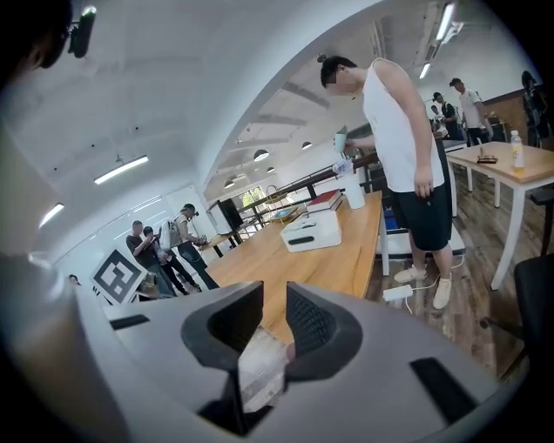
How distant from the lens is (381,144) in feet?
1.618

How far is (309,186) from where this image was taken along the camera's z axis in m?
1.424

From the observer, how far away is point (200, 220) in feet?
11.271

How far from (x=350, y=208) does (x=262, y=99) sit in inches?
61.98

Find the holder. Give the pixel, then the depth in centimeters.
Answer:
(311, 231), 50.5 centimeters

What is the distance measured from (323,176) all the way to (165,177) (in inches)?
157.35

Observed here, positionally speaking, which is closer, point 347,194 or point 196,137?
point 347,194

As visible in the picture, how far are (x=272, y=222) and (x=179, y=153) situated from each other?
388.7 cm

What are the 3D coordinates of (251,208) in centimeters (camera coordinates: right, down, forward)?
(-46.9, -23.8, 235.9)

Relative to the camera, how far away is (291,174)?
6780 mm

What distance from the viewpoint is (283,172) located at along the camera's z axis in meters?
6.860

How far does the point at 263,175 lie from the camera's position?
662.5cm

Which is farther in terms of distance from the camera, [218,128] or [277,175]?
[277,175]

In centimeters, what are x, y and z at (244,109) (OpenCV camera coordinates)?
(-41.5, -142.5, 133.0)

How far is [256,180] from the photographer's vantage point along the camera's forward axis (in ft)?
21.048

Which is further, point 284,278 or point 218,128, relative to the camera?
point 218,128

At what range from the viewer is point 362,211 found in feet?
2.019

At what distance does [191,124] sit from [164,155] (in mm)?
1336
